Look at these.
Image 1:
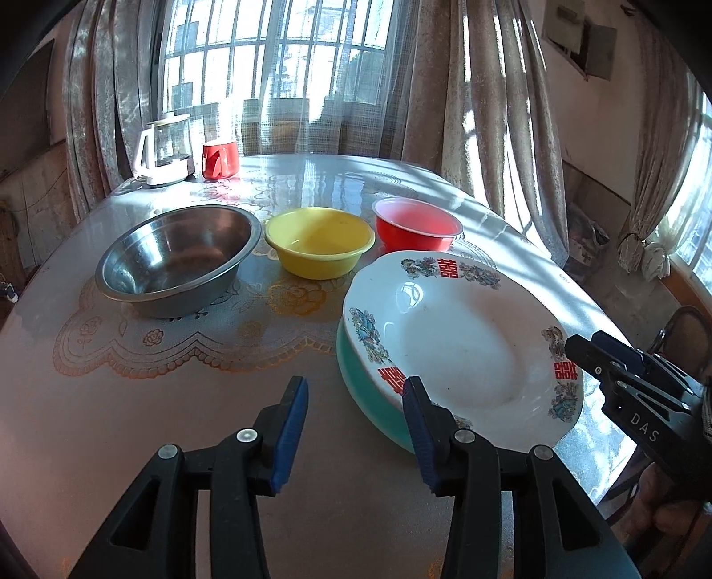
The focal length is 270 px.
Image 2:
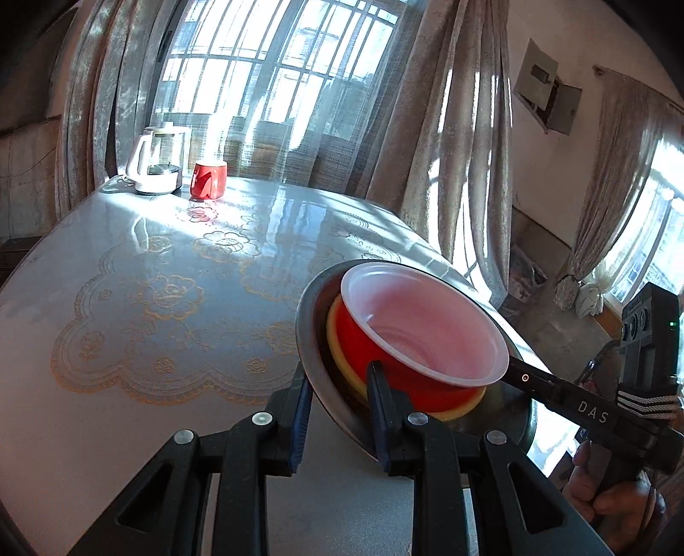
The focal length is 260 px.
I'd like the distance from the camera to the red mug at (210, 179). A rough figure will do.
49 centimeters
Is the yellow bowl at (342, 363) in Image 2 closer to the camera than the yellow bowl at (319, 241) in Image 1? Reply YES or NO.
YES
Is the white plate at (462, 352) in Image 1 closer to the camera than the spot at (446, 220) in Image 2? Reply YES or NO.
YES
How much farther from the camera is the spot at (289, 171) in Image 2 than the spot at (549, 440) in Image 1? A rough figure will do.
90 centimeters
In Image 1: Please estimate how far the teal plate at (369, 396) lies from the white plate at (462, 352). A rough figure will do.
8 centimeters
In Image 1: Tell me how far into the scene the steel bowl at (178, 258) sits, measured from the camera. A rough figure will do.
26 centimeters
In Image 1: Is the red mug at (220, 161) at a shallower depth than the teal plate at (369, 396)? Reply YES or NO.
NO
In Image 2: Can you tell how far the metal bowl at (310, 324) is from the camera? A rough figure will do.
13 centimeters
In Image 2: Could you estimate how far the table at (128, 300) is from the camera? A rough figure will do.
24 centimeters
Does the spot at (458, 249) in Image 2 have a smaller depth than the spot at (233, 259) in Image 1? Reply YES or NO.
NO
